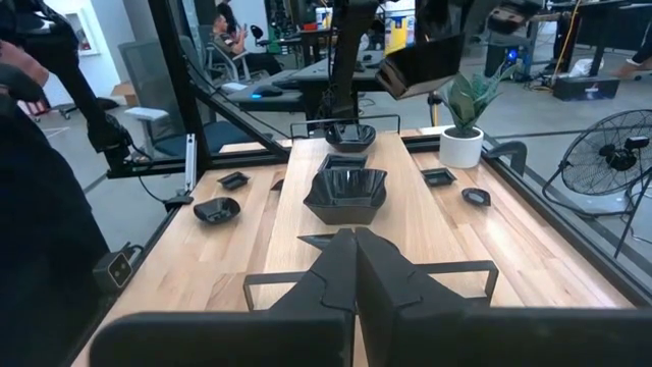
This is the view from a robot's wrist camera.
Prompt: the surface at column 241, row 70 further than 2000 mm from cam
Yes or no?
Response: Yes

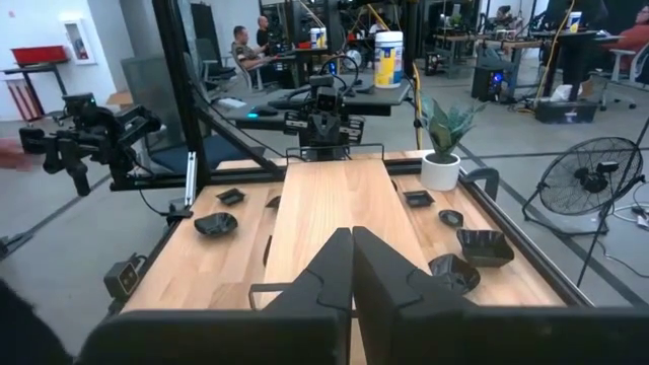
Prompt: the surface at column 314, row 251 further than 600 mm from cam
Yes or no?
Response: No

